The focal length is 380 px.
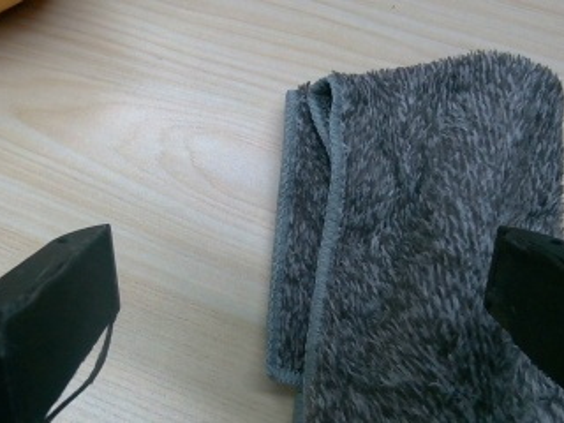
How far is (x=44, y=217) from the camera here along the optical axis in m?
0.168

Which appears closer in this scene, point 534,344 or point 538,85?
point 534,344

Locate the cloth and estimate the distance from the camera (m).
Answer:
[423,245], 0.133 m

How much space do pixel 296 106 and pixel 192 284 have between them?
0.297ft

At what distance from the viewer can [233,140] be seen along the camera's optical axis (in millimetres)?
187

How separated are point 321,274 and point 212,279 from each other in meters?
0.046

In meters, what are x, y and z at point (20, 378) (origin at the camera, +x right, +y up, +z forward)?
(-0.040, -0.026, 0.057)

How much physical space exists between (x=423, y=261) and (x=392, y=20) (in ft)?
0.519

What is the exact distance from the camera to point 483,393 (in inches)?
4.14

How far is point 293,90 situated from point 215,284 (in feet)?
0.313

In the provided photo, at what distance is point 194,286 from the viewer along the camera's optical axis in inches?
6.30

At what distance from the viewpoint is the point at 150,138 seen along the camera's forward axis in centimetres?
18.5

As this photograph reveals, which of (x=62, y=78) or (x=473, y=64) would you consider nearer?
(x=473, y=64)

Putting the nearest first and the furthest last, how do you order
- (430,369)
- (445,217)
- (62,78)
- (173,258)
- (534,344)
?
1. (534,344)
2. (430,369)
3. (445,217)
4. (173,258)
5. (62,78)

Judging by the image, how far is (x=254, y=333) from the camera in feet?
0.506

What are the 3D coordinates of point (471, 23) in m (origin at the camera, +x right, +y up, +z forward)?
(0.109, 0.108, 0.223)

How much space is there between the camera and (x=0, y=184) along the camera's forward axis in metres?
0.172

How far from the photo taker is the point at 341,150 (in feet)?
0.511
